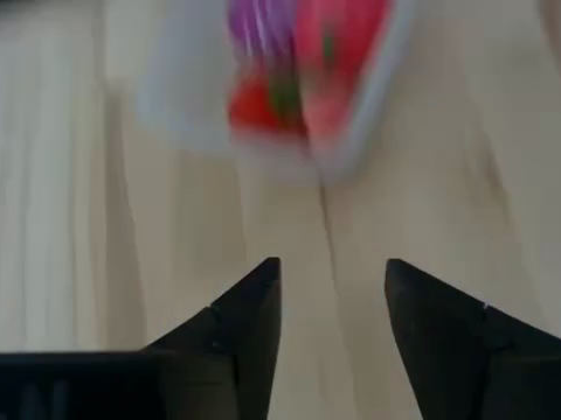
Distance of pixel 43,315 from the lens in inches? A rough figure will do. Number only.
10
Distance of pixel 34,237 from the lens in inches? A rough figure will do. Number only.
10
Distance of pixel 484,200 from the lens in inches? A rough figure will do. Number only.
7
